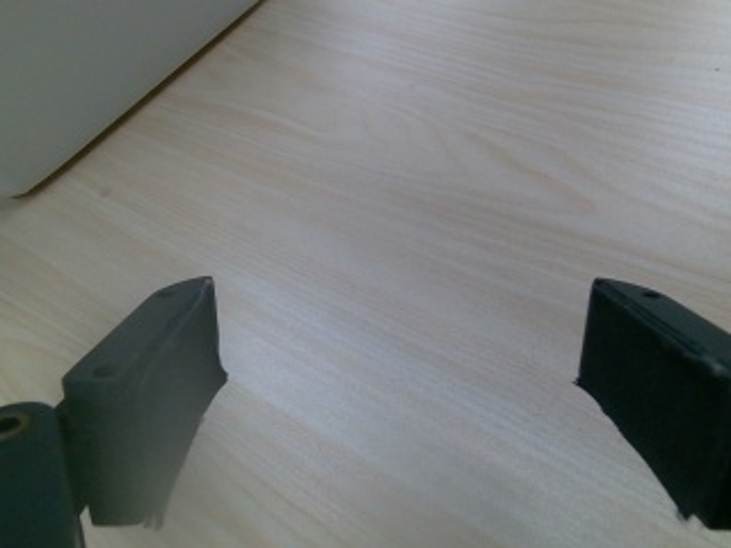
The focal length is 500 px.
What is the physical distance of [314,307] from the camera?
0.626 ft

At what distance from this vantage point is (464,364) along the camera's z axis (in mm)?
174

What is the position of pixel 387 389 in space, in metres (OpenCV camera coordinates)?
(0.007, 0.040, 0.172)

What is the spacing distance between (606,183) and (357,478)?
15.5 centimetres

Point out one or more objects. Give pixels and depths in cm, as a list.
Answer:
- white box (44, 78): 21.7 cm

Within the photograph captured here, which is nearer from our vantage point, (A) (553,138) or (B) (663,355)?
(B) (663,355)

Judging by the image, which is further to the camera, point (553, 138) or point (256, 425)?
point (553, 138)

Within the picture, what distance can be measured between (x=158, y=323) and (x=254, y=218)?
0.467ft

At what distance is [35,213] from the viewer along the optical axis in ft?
0.76

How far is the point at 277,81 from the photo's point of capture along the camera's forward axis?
0.871 feet

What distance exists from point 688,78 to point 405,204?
5.96 inches

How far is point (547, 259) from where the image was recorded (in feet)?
0.63

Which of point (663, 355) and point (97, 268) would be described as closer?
point (663, 355)

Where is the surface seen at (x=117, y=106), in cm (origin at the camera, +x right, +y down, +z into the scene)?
(-12.8, -8.7, 25.2)

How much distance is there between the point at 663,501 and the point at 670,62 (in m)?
0.20

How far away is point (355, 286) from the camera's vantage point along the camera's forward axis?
19.4cm

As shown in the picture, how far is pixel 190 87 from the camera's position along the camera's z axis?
0.888ft

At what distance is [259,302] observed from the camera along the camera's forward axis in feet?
0.64
